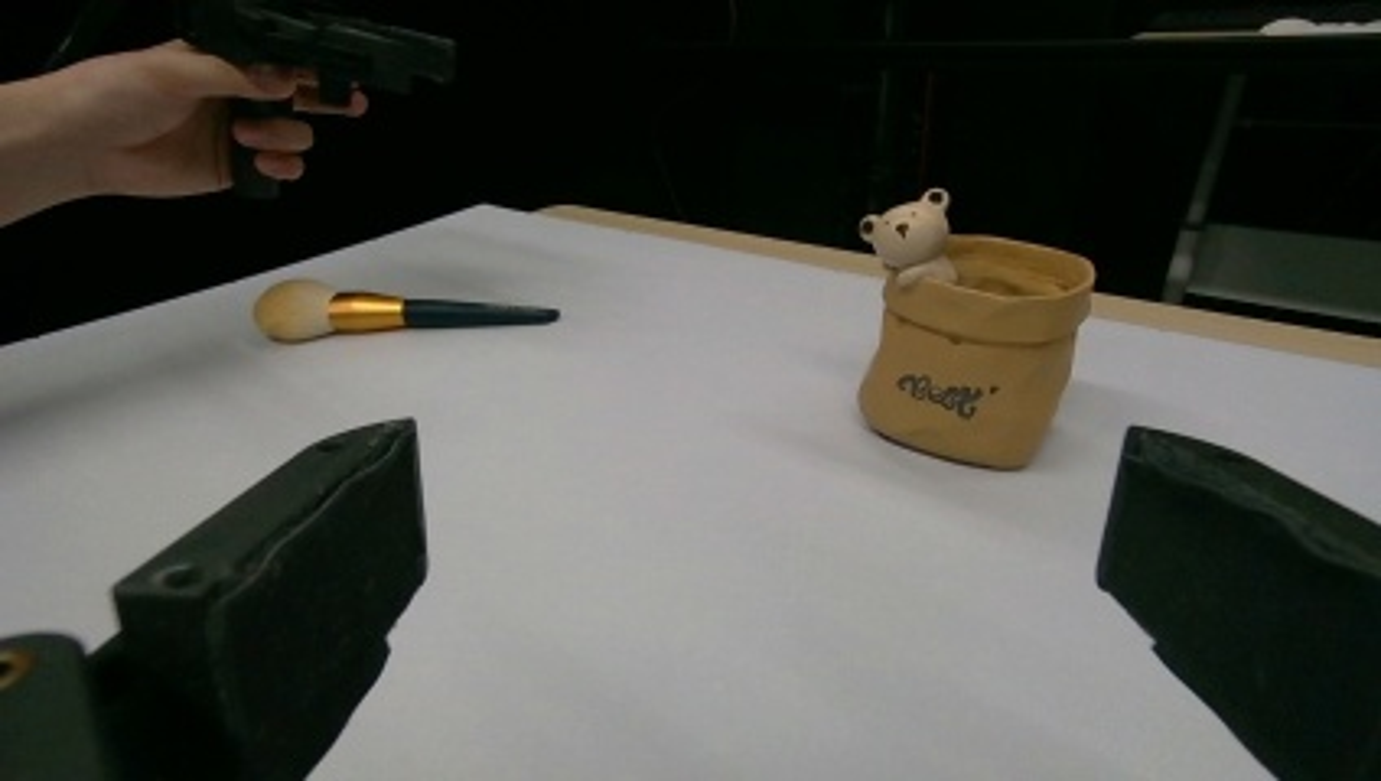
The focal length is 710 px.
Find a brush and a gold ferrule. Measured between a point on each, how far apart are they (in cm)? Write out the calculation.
Brush: at (304, 310), depth ≈ 43.5 cm
Gold ferrule: at (356, 310), depth ≈ 44.4 cm
Offset across the image ≈ 2.8 cm
Depth offset = 44.4 - 43.5 = 0.9 cm
Total distance = √(offset across the image² + depth offset²) = √(2.8² + 0.9²) = 2.9 cm
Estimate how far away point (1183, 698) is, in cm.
19.5
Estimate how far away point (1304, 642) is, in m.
0.061
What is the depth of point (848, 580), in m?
0.243
